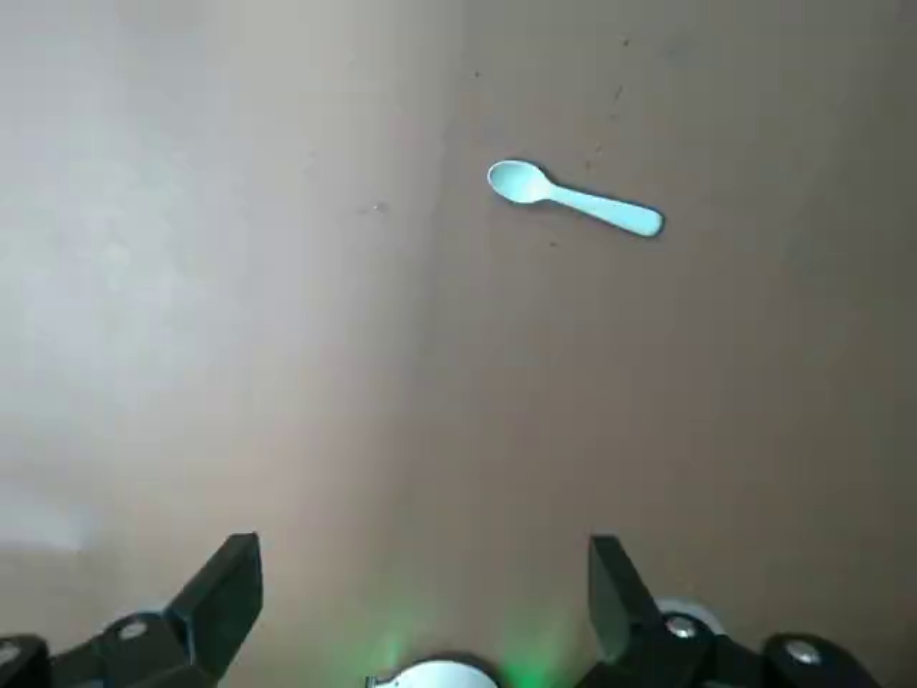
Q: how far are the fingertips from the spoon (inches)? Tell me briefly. Right now, the spoon is 15 in from the gripper tips.
